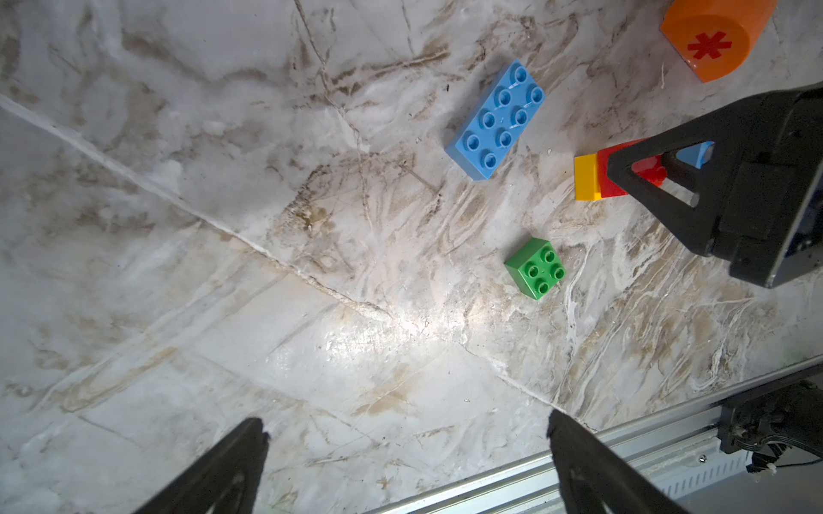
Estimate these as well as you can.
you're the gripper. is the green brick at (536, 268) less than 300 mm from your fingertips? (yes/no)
Yes
